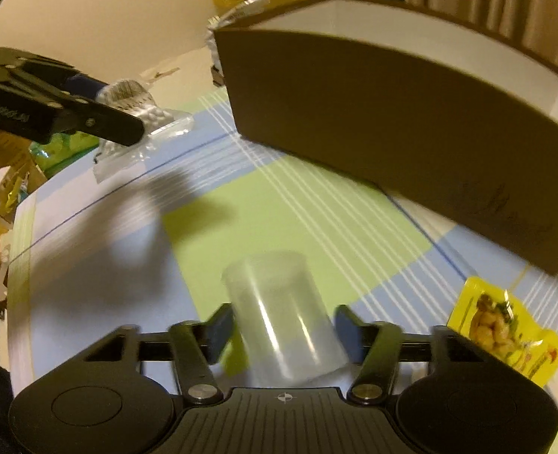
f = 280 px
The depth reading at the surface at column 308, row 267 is 165 mm.
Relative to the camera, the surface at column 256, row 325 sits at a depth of 130 mm.
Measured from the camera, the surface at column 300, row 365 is 121 mm away.
